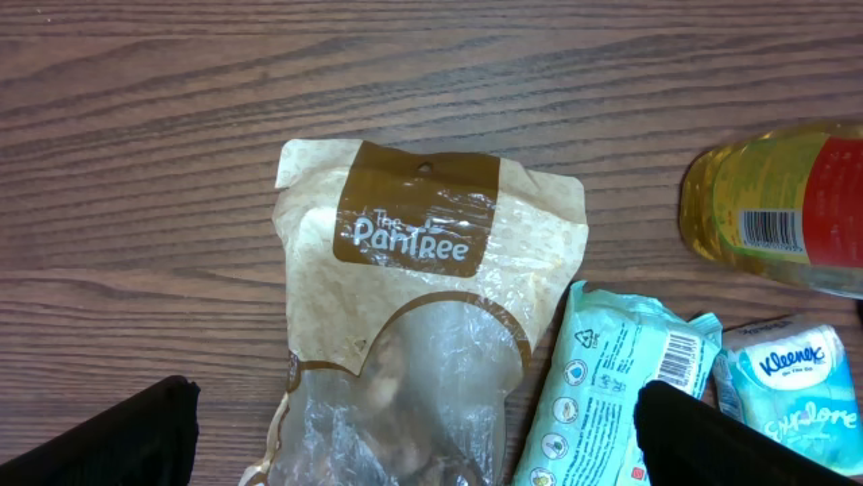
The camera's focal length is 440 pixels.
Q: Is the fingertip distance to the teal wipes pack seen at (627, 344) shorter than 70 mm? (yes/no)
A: no
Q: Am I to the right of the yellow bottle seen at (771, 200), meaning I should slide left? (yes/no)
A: no
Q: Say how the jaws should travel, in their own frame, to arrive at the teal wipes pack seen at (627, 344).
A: Go 97 mm to the right, 63 mm down and 101 mm forward.
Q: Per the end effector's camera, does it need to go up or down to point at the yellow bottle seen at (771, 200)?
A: Up, in its own frame.
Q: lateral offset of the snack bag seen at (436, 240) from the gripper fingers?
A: 3 mm to the right.
